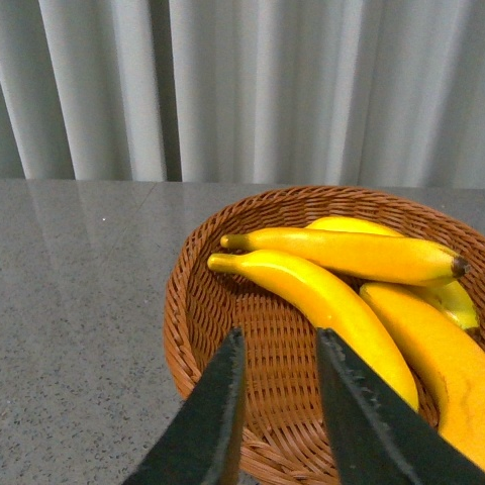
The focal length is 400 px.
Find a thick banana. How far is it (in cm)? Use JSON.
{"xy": [370, 257], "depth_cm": 30.5}
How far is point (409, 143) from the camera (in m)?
0.612
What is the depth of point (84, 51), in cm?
57.1
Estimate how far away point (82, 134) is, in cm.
61.6
